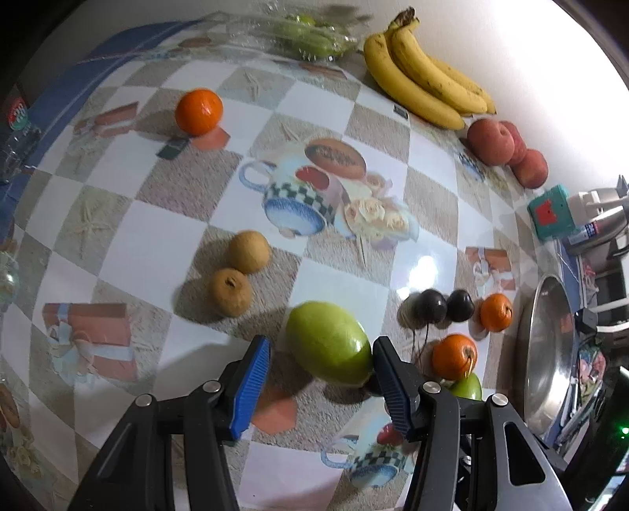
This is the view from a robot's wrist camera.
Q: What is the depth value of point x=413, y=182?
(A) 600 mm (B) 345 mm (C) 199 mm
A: (C)
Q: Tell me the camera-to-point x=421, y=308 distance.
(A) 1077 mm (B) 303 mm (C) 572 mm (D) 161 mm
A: (D)
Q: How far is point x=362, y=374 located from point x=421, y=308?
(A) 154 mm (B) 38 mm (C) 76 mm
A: (C)
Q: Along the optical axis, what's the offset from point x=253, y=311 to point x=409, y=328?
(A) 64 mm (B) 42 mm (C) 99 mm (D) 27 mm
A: (D)
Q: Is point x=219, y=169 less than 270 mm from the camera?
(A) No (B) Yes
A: (B)
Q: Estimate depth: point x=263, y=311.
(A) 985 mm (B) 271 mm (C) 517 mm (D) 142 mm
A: (D)
